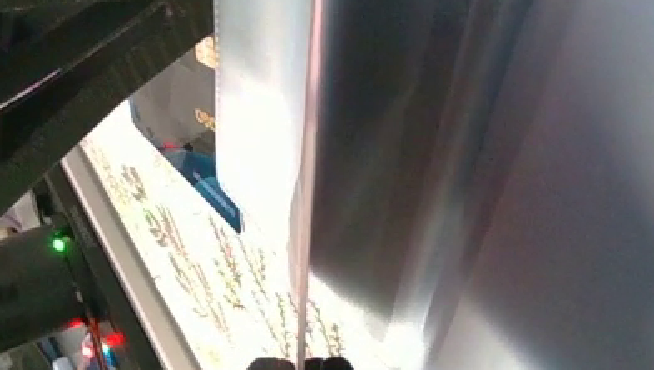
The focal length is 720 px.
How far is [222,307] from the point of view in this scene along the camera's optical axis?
0.803ft

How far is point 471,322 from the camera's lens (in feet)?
0.329

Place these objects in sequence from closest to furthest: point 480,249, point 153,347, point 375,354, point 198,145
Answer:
1. point 480,249
2. point 375,354
3. point 198,145
4. point 153,347

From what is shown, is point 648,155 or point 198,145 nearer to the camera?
point 648,155

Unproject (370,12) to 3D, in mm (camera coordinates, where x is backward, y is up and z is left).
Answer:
(-93, 23, -6)

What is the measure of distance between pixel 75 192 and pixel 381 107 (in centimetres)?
34.6

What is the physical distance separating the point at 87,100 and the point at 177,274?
5.96 inches

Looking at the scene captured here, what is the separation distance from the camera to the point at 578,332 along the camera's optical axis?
83 millimetres

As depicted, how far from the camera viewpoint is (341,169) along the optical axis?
0.112m

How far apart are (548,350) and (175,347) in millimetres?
275

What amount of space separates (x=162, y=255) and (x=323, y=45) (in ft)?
0.689

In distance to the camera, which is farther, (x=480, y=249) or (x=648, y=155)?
(x=480, y=249)

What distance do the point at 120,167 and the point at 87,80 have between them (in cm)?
17.3

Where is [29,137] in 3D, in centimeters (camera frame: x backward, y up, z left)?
(-14.1, 1.0, 6.0)

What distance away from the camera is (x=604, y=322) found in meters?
0.079

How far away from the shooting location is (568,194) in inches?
3.07

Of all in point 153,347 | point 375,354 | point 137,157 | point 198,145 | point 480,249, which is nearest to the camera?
point 480,249

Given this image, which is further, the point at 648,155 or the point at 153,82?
the point at 153,82

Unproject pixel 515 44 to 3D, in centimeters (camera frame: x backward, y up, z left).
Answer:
(-7.9, 1.6, -2.1)

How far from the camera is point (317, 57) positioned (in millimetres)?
107

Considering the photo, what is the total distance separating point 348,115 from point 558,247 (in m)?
0.037

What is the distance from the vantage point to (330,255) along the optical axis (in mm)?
126

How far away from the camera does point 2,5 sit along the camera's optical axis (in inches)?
4.68
